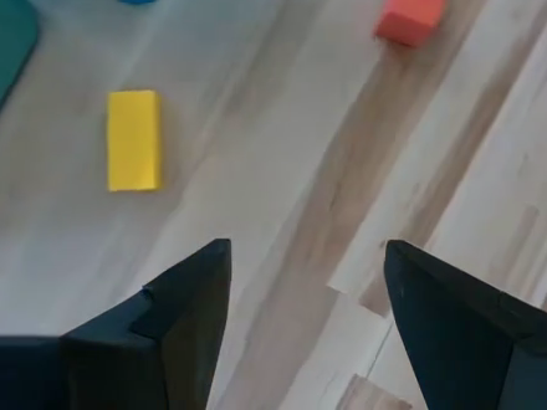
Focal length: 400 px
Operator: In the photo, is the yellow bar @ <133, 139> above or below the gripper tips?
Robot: Above.
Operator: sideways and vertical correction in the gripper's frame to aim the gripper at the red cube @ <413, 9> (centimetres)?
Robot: right 7 and up 8
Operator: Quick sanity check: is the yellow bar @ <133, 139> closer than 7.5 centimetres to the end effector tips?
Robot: No.
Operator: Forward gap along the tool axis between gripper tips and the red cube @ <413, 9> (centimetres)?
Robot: 16
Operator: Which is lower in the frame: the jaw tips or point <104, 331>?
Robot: Point <104, 331>.
